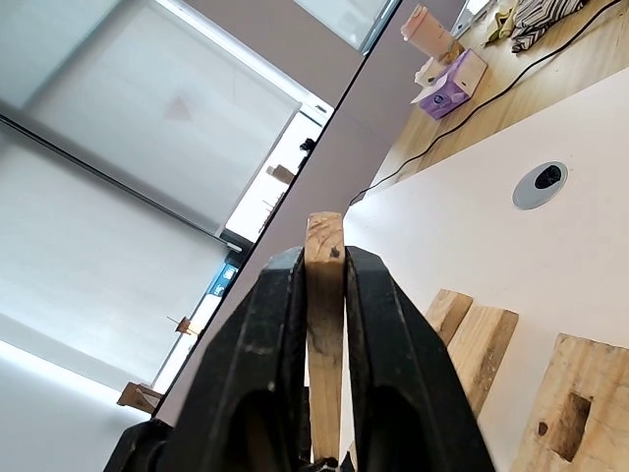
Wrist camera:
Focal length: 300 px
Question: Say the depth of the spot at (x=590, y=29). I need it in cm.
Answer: around 39.8 cm

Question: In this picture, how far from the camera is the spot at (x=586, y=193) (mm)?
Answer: around 264 mm

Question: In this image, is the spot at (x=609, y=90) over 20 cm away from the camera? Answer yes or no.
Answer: yes

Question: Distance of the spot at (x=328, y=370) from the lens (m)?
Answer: around 0.108 m

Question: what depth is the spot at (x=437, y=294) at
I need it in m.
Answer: around 0.347 m

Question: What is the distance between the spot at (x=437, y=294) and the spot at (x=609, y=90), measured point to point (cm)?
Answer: around 27.2 cm

